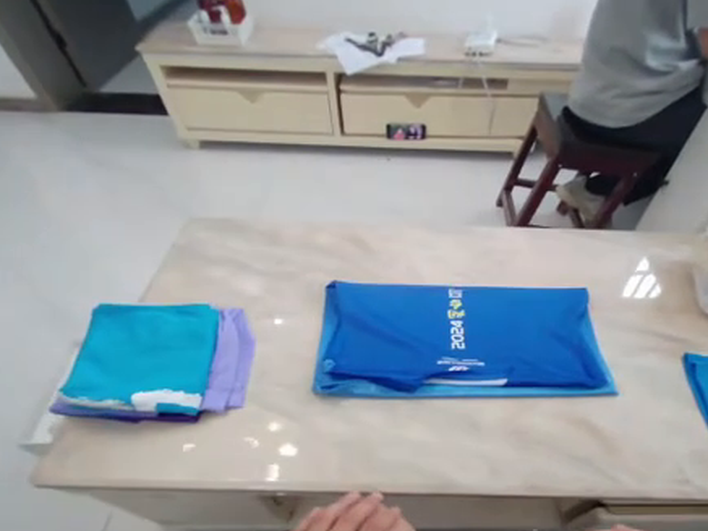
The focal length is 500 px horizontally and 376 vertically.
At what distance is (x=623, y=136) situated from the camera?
4.440 feet

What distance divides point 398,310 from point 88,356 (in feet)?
1.453

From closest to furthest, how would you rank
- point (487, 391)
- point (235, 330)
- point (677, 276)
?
1. point (487, 391)
2. point (235, 330)
3. point (677, 276)

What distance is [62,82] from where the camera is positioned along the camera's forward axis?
2769 mm

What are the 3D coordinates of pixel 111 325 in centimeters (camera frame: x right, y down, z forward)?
(-33.0, 11.6, 73.7)

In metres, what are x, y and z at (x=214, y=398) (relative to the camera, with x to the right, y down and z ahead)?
(-0.190, 0.242, 0.677)

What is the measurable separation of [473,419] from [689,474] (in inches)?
11.37

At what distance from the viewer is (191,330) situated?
0.755 metres

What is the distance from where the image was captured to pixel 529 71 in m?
2.061

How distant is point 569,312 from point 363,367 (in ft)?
1.195

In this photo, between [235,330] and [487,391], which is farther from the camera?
[235,330]

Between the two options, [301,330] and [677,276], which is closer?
[301,330]

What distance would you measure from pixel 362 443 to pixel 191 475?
0.218 metres

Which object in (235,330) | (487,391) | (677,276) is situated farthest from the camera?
(677,276)

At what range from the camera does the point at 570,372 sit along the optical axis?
0.672 meters

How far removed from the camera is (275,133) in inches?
89.35

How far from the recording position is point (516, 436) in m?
0.596

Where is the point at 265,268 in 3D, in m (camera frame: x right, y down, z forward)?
(-0.152, 0.015, 0.944)

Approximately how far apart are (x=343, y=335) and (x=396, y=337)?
0.081 metres

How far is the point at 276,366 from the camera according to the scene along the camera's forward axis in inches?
29.09

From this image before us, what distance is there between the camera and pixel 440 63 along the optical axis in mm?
1998

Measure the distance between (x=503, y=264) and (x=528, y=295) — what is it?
0.107 m
